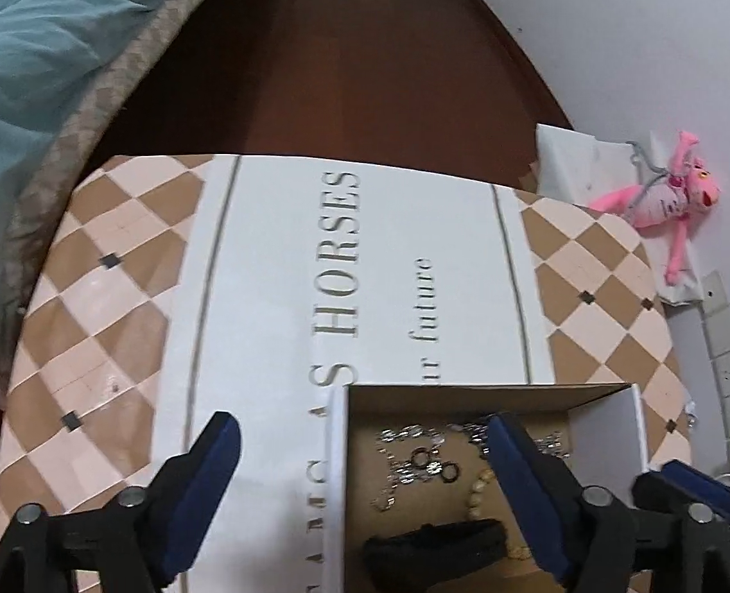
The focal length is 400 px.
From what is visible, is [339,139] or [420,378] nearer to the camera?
[420,378]

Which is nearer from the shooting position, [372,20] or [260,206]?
[260,206]

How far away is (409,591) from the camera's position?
0.499 feet

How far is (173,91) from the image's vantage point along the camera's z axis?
0.991 m

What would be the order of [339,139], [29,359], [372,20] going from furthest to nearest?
[372,20] > [339,139] > [29,359]

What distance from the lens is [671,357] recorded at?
293 millimetres

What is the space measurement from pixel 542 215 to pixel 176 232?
314 millimetres

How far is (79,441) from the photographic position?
19.0 cm

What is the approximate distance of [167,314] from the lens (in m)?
0.239

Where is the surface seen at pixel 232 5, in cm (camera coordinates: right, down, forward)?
(-57.6, -128.5, 131.0)

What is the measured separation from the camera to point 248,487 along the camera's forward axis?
20.2cm

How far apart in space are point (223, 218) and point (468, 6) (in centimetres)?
216.2

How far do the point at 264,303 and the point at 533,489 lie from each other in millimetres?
208

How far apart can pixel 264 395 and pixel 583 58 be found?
1.336 m

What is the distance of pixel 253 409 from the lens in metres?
0.223

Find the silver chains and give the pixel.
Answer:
(402, 439)

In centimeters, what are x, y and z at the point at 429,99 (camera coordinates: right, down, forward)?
(20.4, -62.6, 113.2)

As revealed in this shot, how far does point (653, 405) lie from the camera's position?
0.267 m
